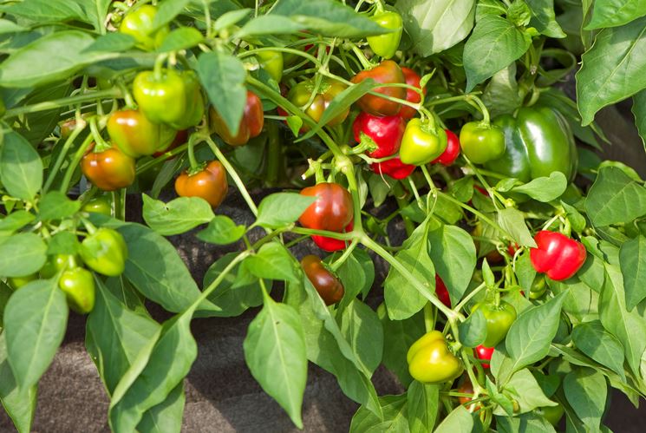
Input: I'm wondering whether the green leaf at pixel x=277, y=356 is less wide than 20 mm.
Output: No.
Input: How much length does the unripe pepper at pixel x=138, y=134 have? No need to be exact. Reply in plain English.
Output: My estimate is 40 mm.
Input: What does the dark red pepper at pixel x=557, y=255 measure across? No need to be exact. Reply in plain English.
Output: Probably around 40 mm.
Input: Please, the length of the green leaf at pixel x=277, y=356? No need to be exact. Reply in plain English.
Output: It's 79 mm long.
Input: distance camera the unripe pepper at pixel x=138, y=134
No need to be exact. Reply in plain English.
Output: Looks like 674 mm.
